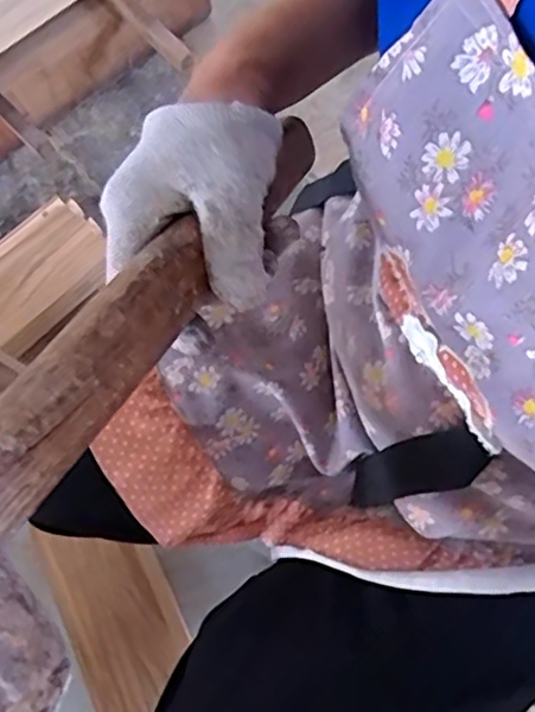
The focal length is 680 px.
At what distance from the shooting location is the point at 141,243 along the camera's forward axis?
0.962 ft

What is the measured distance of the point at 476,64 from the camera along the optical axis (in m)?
0.236

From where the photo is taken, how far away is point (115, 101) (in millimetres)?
1000

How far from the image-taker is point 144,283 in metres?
0.263

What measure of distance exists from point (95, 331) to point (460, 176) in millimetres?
146

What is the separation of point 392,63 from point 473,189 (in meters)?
0.062

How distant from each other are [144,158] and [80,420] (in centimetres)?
13.2

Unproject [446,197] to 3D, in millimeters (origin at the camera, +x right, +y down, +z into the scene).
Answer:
(69, -61, 258)

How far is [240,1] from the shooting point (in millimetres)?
1063

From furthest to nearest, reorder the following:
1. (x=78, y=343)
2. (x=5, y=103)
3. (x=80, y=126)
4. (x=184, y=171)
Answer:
(x=80, y=126) > (x=5, y=103) > (x=184, y=171) > (x=78, y=343)

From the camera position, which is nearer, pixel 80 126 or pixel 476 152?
pixel 476 152

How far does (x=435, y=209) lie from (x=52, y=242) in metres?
0.718

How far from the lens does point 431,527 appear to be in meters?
0.432

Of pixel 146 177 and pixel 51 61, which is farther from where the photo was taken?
pixel 51 61

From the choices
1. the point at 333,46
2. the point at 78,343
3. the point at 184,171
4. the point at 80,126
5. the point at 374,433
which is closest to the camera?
the point at 78,343

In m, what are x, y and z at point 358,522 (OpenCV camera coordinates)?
(0.061, 0.111, 0.460)

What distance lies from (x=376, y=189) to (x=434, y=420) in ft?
0.512

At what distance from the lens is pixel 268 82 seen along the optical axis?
0.332 meters

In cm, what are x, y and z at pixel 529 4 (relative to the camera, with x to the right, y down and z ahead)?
(8.5, -11.4, 21.3)

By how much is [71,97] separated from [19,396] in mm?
879

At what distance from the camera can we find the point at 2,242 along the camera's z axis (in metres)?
0.898

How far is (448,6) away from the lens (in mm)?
236

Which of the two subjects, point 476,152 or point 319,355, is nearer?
point 476,152
